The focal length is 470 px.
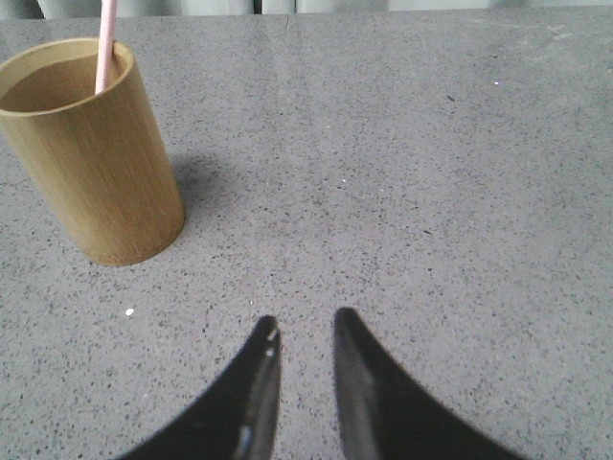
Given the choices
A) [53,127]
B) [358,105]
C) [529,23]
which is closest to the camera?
[53,127]

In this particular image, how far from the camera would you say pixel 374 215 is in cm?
35.6

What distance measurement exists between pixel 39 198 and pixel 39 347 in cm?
14.0

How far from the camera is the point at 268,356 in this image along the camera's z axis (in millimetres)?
90

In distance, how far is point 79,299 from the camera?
12.38 inches

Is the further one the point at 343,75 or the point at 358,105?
the point at 343,75

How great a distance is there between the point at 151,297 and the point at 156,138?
10.4 cm

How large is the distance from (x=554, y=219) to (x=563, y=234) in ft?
0.046

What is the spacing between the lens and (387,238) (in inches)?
13.39

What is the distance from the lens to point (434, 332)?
0.289 metres

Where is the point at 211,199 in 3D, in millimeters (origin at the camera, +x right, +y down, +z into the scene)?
(-73, -15, 373)

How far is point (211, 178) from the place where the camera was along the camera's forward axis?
390mm

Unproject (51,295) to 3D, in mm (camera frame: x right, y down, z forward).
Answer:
(-168, 51, 317)

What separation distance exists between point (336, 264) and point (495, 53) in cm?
32.9

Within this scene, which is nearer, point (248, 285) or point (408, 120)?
point (248, 285)

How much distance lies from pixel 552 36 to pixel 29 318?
56.5cm

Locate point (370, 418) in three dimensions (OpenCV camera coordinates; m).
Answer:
(0.010, 0.029, 0.070)

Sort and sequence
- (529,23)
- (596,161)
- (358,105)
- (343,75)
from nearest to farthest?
1. (596,161)
2. (358,105)
3. (343,75)
4. (529,23)

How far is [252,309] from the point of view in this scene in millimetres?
304

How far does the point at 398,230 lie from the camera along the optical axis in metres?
0.344

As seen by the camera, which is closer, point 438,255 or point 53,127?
point 53,127

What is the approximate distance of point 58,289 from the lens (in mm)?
320

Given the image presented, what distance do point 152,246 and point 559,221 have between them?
11.44 inches
